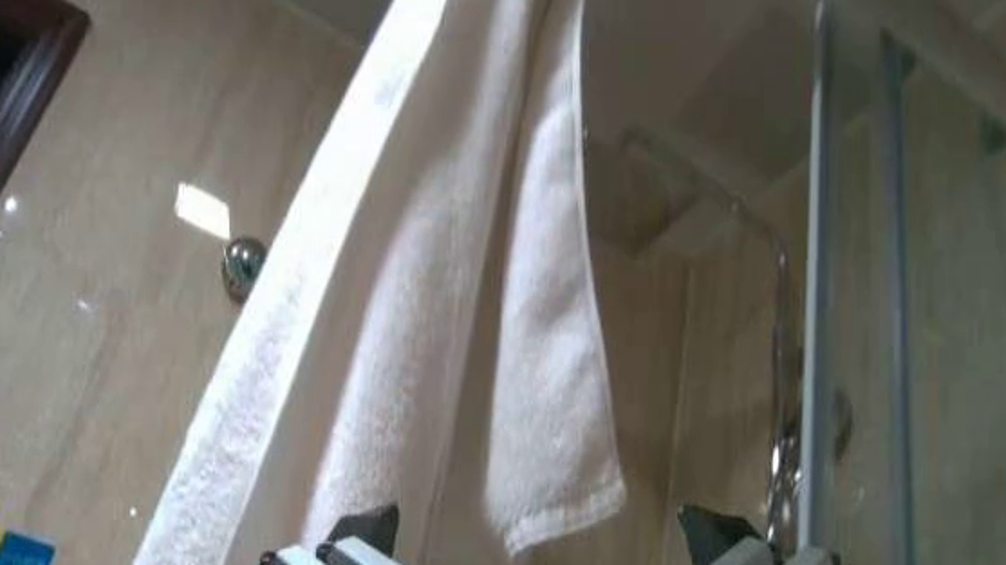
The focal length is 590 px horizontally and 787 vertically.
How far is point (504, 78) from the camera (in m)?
0.52
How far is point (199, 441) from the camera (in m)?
0.37
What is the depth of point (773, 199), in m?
1.29
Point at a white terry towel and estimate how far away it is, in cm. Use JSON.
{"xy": [425, 286], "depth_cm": 44.1}
